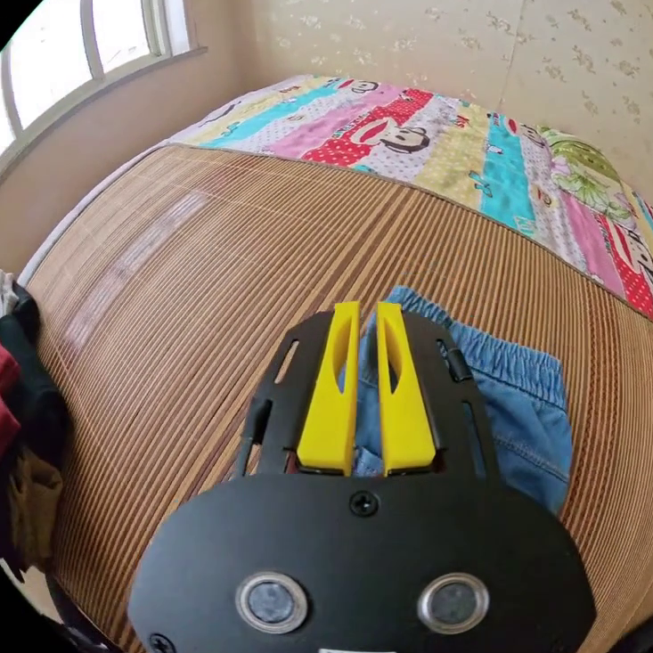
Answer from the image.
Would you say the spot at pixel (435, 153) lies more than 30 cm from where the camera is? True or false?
true
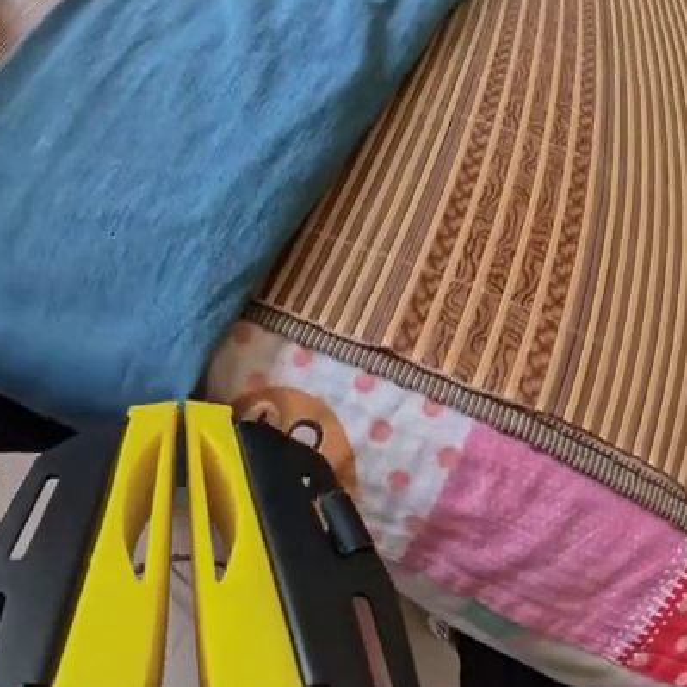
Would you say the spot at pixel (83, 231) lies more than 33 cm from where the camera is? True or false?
false
